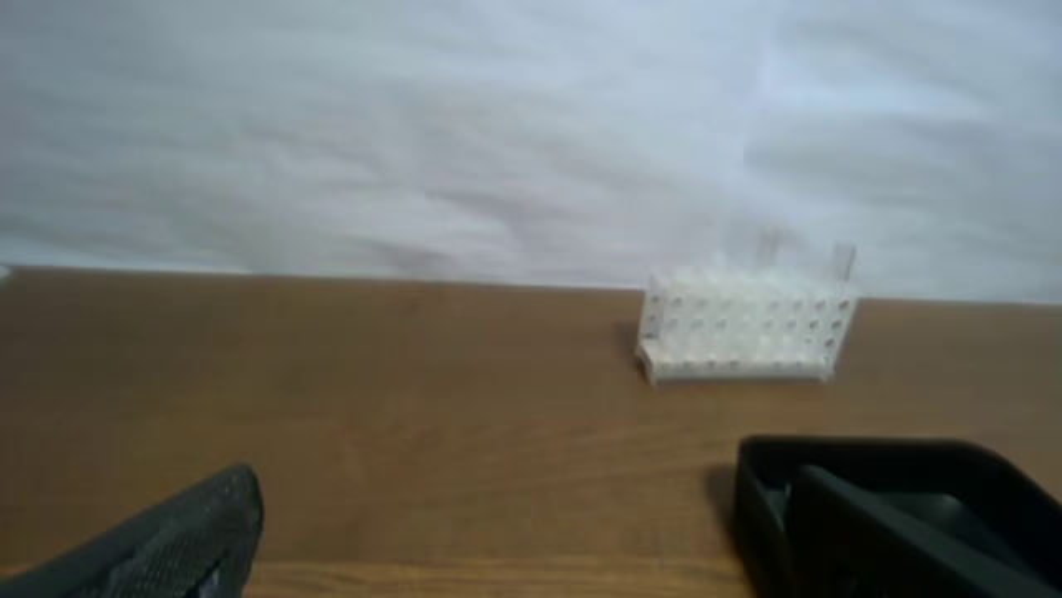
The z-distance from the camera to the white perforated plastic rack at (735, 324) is 46.7 centimetres.
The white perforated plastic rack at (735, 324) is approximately 9.6 centimetres in width.
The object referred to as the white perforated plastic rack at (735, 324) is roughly 18.4 centimetres long.
